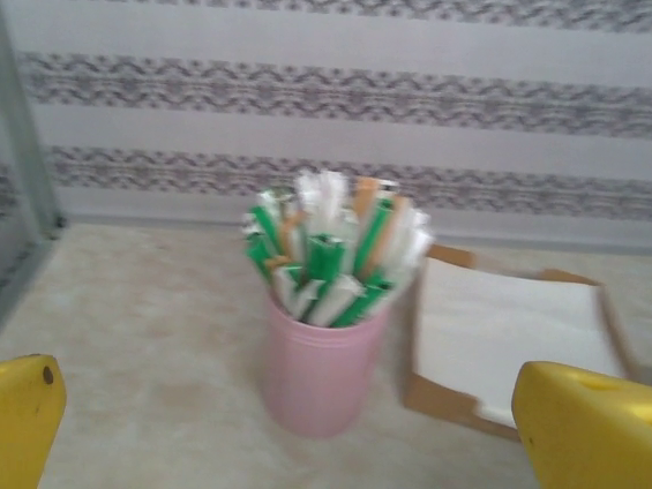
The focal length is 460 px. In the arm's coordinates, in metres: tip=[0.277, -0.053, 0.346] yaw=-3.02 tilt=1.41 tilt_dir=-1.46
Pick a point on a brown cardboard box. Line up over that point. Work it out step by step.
Brown cardboard box: at (427, 397)
Going straight down, the gripper lands: below the picture
Gap right in the picture ≈ 0.157 m
Gap up in the picture ≈ 0.199 m
Picture right, in the arm's axes = (cos(yaw), sin(yaw)) = (cos(-3.02), sin(-3.02)) = (-0.993, -0.121)
Picture up, in the arm's axes = (-sin(yaw), cos(yaw)) = (0.121, -0.993)
Move = gap right * picture right + gap up * picture up = 0.157 * (-0.993, -0.121) + 0.199 * (0.121, -0.993) = (-0.132, -0.217) m
Target = tip + move = (0.277, -0.053) + (-0.132, -0.217) = (0.145, -0.270) m
Distance to move = sqrt((-0.132)^2 + (-0.217)^2) = 0.254 m
Lined up already (within 0.02 m)? 0.254 >= 0.02, so no
